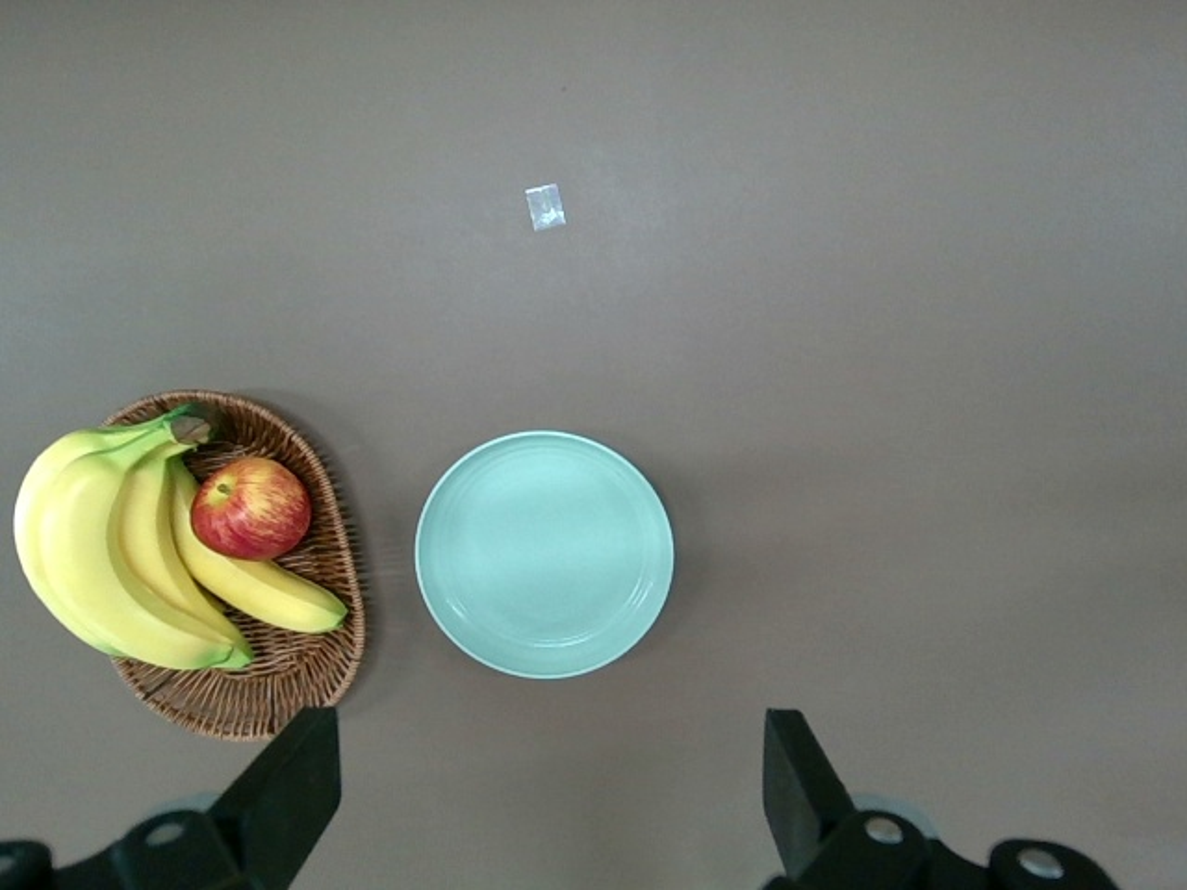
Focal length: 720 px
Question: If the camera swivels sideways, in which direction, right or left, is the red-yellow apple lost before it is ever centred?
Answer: right

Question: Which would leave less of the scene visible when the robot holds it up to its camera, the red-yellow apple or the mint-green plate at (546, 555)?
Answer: the mint-green plate

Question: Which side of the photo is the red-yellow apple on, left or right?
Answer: left

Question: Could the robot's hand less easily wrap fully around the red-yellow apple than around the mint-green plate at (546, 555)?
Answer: no

